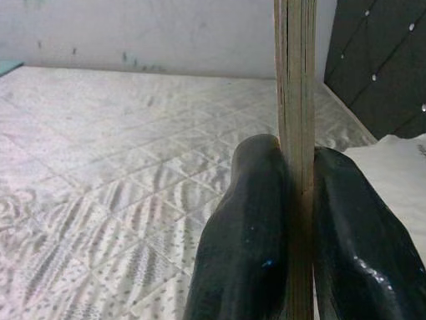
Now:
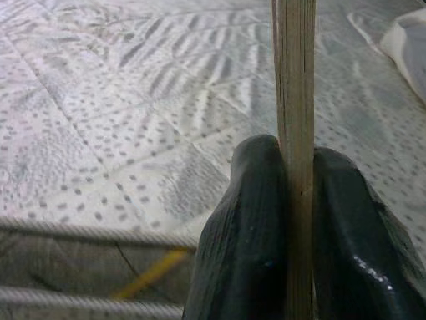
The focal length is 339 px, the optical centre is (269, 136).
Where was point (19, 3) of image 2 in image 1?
out of view
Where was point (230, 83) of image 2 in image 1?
[153, 293]
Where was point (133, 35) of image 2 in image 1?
[46, 237]
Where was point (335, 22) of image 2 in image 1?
hidden
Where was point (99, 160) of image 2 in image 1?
out of view
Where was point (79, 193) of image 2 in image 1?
out of view
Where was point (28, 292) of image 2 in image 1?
out of view
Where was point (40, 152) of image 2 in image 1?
out of view
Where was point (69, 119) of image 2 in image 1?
out of view
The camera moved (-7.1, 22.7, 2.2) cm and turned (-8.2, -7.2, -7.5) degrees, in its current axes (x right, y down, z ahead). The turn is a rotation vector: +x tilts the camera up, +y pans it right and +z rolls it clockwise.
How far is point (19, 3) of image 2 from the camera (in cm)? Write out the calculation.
Same point in image 1: out of view, so can't triangulate
Estimated depth ≈ 66.5 cm
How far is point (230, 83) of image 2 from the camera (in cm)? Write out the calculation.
Same point in image 1: (153, 293)
Lens distortion: small
Corrected for the turn = (153, 293) rotated by (8.2, 7.2, 7.5) degrees = (189, 221)
Disparity in y = 221 − 83 = 138 px
Pixels from centre = 221 − 136 = 85 px
Depth = (focal length × move down − pixels from centre × move ahead) / disparity = (339 × 22.7 − 85 × 2.2) / 138 = (7695.3 − 187) / 138 = 7508.3 / 138 = 54.4 cm
